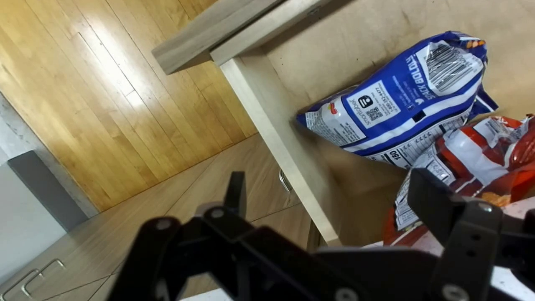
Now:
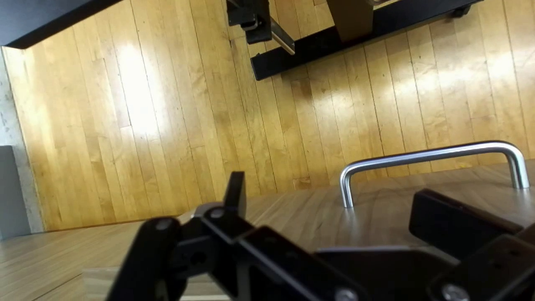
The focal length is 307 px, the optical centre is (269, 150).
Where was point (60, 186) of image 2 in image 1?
[95, 169]
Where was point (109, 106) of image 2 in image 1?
[106, 79]
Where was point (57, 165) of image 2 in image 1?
[83, 152]
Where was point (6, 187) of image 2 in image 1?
[47, 187]
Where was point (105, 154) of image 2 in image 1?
[123, 126]
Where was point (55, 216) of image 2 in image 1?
[103, 197]
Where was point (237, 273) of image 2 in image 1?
on the gripper
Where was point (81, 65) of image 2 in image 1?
[60, 47]
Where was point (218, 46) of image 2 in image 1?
out of view
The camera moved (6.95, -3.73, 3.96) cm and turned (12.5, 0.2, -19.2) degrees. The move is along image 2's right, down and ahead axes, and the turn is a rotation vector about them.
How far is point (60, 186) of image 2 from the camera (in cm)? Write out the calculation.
Match in image 1: (95, 169)
Lens distortion: small
With the camera's turn undone = (95, 169) rotated by (-12.5, -0.2, 19.2) degrees = (83, 176)
Shift in x = 83 − 60 = 23 px
Pixels from centre = 83 − 269 = -186 px
Depth = (focal length × move right − pixels from centre × move ahead) ÷ shift = (307 × 6.95 − (-186) × 3.96) ÷ 23 = (2133.65 − (-736.56)) ÷ 23 = 2870.21 ÷ 23 = 124.8 cm
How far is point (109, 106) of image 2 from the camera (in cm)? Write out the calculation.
Match in image 1: (106, 79)
Lens distortion: small
With the camera's turn undone = (106, 79) rotated by (-12.5, -0.2, 19.2) degrees = (132, 99)
Shift in x = 132 − 109 = 23 px
Pixels from centre = 132 − 269 = -137 px
Depth = (focal length × move right − pixels from centre × move ahead) ÷ shift = (307 × 6.95 − (-137) × 3.96) ÷ 23 = (2133.65 − (-542.52)) ÷ 23 = 2676.17 ÷ 23 = 116.4 cm
